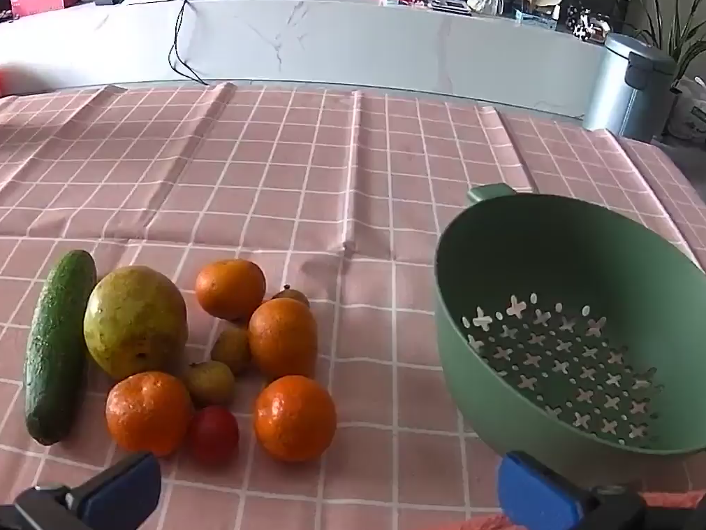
(1) Two claims: the green colander is to the left of the red fruit @ (212, 433), or the green colander is to the right of the red fruit @ (212, 433), from the camera's view. Which direction appears in the true claim: right or left?
Solution: Right.
(2) Viewing this photo the right way up, on which side of the red fruit @ (212, 433) does the cucumber appear: left or right?
Solution: Left.
(3) An arrow drawn on the photo from the green colander to the cucumber points which way horizontally, left or right?
Solution: Left.
(4) A vertical line starts at the photo's centre and slides sideways. To reach a side edge without ever crossing the grey bin @ (631, 98), which way should it slide, right or left?
Solution: Left.
(5) If a loop walks image rows from top to bottom, which of the cucumber or the red fruit @ (212, 433) does it hit last?
Solution: The red fruit.
